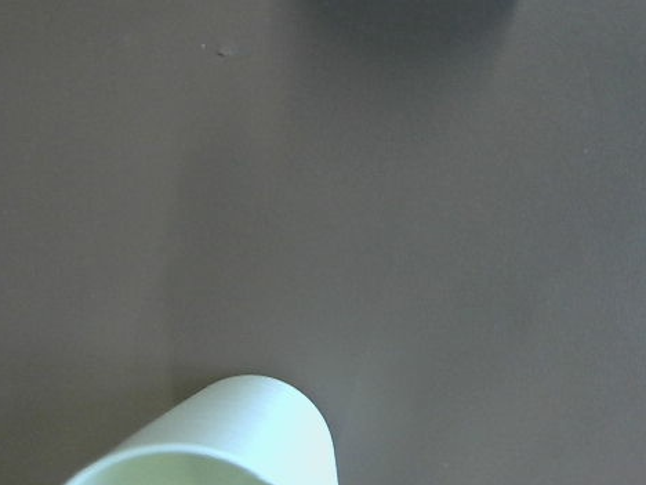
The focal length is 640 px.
Q1. is the spot at pixel (224, 426) further away than 130 mm from cam
A1. yes

Q2. Distance between the spot at pixel (641, 429) and the spot at pixel (130, 301) please
A2. 184 mm

Q3. Report the depth value at the spot at pixel (569, 28).
A3. 207 mm

Q4. What's the straight distance from the spot at pixel (44, 328) over to the spot at pixel (82, 205)?
A4. 47 mm

Q5. What's the distance to the spot at pixel (441, 382) from the camera position?
A5. 223 mm

